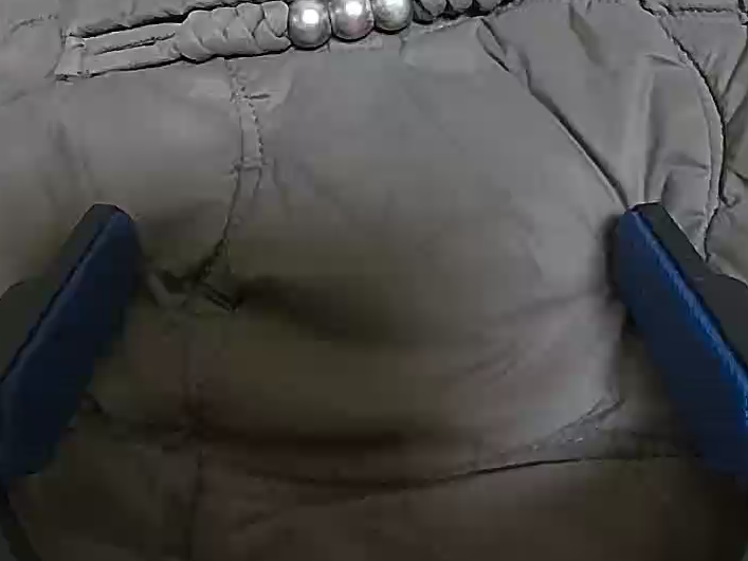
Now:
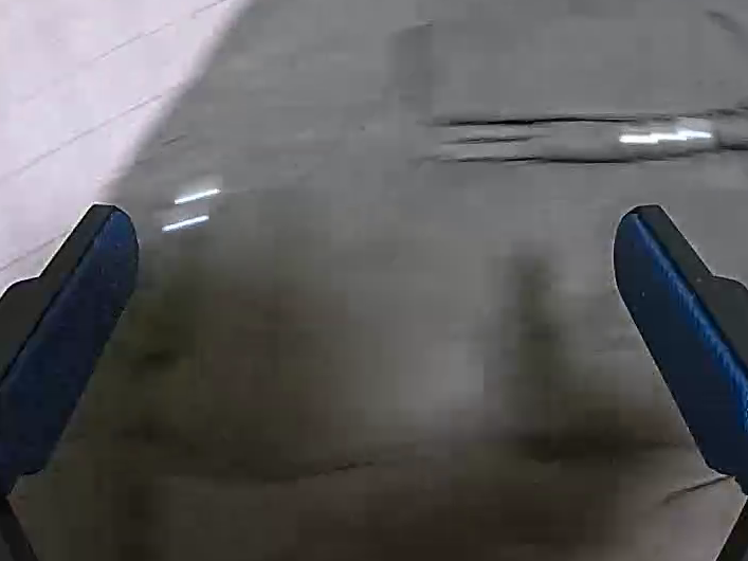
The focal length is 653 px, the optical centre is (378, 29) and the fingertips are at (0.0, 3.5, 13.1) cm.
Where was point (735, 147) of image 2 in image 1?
[462, 13]
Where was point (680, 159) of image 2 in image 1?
[381, 37]
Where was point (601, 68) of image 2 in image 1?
out of view
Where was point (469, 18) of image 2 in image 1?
out of view
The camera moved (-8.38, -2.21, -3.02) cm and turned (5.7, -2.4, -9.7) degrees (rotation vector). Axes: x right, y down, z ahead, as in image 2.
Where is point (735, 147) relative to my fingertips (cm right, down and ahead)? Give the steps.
Same point in image 1: (462, 13)
Lens distortion: too large to triangulate
Depth ≈ 17.1 cm
Right of the camera ≈ 10.6 cm
Down from the camera ≈ 3.5 cm
From the fingertips = (right, down, depth) − fingertips = (10.6, 3.5, 17.1) − (0.0, 3.5, 13.1) = (10.6, 0.0, 4.0) cm
Would the fingertips close on that exact spot? no
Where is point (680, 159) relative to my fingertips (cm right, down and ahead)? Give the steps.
Same point in image 1: (381, 37)
Lens distortion: too large to triangulate
Depth ≈ 17.0 cm
Right of the camera ≈ 8.7 cm
Down from the camera ≈ 3.7 cm
From the fingertips = (right, down, depth) − fingertips = (8.7, 3.7, 17.0) − (0.0, 3.5, 13.1) = (8.7, 0.2, 3.9) cm
Would the fingertips close on that exact spot? no
